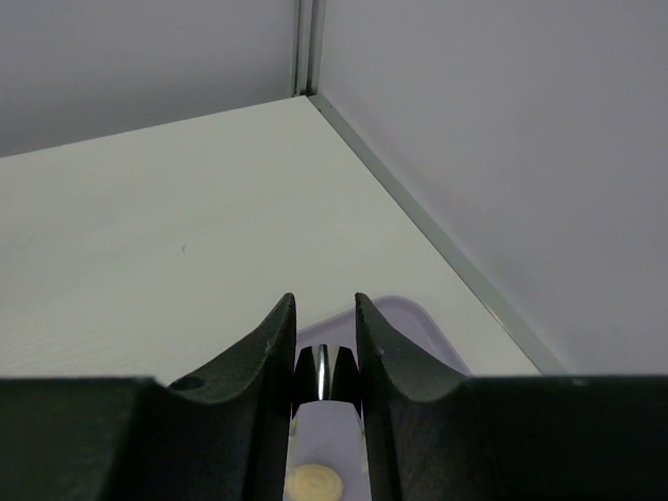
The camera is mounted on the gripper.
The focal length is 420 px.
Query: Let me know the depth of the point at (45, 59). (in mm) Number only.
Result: 439
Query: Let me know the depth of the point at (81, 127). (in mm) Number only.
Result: 503
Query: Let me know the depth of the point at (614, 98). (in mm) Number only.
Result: 266
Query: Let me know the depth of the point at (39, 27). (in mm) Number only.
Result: 417
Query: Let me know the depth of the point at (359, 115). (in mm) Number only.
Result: 537
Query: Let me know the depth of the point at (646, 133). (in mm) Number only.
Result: 257
